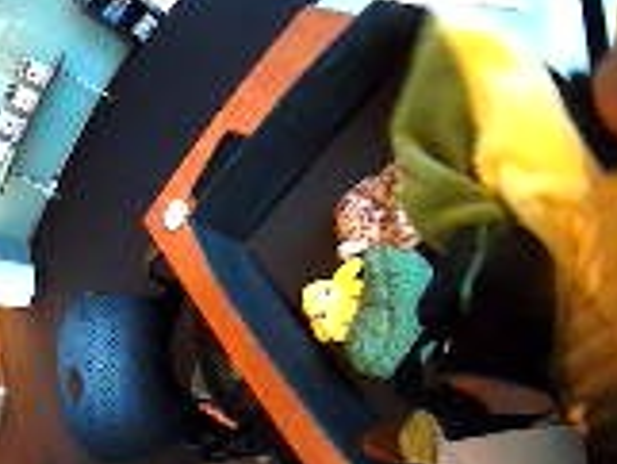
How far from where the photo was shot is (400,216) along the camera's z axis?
0.34m

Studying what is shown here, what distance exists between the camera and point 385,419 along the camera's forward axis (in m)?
0.32

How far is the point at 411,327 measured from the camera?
28.3cm

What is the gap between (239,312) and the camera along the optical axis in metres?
0.28

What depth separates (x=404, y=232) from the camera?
1.088ft
